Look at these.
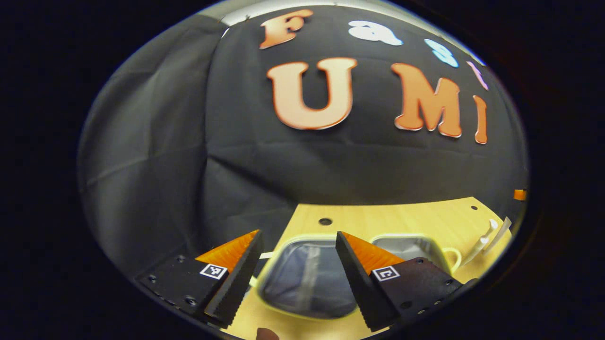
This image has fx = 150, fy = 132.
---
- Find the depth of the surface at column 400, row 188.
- About 60.3cm.
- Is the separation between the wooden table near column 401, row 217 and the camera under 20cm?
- no
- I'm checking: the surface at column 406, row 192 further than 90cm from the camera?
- no
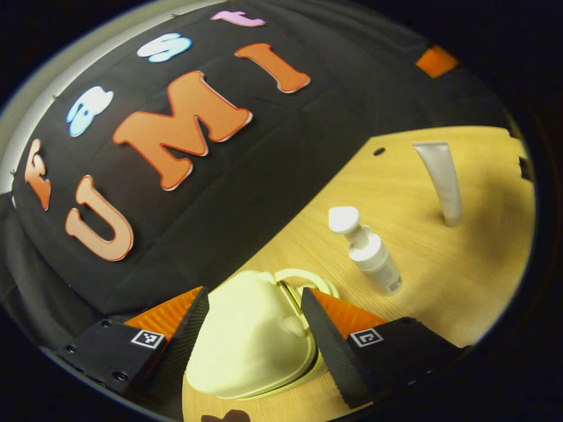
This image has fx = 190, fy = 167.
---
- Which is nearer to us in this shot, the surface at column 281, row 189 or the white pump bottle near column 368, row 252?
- The white pump bottle near column 368, row 252 is nearer the lens.
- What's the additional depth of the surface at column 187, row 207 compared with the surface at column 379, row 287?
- by 32.5cm
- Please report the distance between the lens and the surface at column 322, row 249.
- About 49.9cm from the camera.
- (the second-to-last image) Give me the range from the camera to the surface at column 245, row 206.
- About 68.6cm.
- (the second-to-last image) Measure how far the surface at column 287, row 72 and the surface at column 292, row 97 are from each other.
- I'd say 13.2cm.
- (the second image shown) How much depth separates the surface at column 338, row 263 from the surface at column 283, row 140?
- It's 20.6cm farther away.
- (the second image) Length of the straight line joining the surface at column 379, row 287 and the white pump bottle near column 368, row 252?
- Roughly 9.8cm.
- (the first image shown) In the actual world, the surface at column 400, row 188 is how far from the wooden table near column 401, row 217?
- Best guess: 15.7cm.
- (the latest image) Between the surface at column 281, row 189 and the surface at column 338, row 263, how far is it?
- It's about 36.0cm.
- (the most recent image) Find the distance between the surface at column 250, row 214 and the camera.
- It's 65.2cm away.
